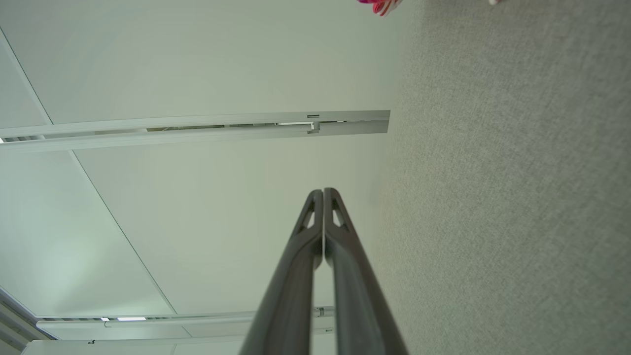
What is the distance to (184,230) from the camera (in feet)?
3.15

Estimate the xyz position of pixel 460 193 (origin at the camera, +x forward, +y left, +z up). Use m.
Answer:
(0.202, -0.122, -0.014)

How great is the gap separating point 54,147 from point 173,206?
0.40 meters

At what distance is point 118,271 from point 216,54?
43.13 inches

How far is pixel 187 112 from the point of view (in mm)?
699

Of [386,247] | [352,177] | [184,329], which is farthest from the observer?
[184,329]

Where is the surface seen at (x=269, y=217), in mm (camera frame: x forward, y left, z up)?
(933, 171, -153)

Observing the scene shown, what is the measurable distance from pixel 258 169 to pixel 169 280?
791mm

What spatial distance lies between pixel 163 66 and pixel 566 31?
2.515 ft

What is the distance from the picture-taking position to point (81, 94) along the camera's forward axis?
2.168 ft

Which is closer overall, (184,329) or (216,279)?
(216,279)

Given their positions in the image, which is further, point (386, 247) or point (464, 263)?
point (386, 247)

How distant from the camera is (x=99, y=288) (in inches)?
45.55

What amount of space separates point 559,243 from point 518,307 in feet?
0.18

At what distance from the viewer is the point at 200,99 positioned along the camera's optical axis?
2.227 feet

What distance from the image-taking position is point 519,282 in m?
0.15

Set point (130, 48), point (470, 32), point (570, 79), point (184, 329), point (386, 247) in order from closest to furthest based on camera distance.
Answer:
point (570, 79)
point (470, 32)
point (386, 247)
point (130, 48)
point (184, 329)

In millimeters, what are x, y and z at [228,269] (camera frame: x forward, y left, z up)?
(1103, 389, -419)

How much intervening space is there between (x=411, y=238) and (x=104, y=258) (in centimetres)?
130.0

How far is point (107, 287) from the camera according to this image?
1.16m

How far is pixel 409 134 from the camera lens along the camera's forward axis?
30.1 cm

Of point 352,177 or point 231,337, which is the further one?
point 231,337

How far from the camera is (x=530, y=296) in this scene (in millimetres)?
142
